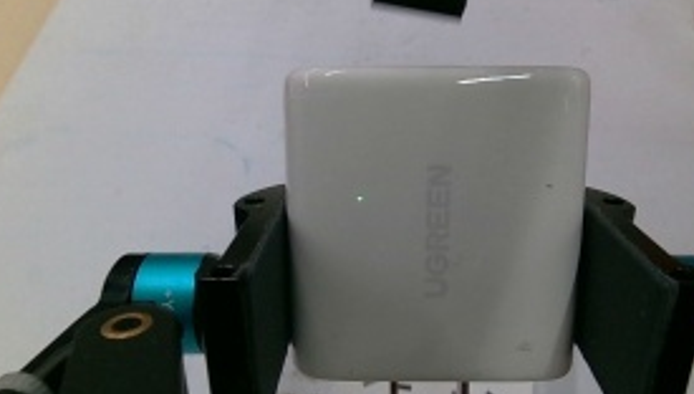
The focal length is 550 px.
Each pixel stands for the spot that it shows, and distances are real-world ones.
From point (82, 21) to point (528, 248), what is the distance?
44.9 centimetres

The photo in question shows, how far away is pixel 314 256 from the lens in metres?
0.08

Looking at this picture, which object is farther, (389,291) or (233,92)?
(233,92)

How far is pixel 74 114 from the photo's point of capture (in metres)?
0.39

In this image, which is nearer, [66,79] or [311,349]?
[311,349]

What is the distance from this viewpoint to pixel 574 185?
0.07 m

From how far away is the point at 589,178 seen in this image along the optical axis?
0.30 m

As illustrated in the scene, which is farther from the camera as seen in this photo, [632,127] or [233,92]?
[233,92]

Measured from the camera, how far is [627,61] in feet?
1.12

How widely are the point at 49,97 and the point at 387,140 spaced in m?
0.39

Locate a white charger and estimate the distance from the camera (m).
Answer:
(432,243), 0.074 m

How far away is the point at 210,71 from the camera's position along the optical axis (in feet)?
1.27

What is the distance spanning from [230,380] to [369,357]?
0.02m

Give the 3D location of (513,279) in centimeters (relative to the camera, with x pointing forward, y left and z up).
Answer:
(7.4, -2.3, -1.1)

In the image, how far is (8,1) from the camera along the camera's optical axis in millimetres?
467

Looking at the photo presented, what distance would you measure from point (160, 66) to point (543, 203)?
37.3 cm

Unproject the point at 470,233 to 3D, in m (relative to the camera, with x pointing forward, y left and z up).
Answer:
(0.074, -0.017, -0.005)

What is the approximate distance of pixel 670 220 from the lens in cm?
28.5
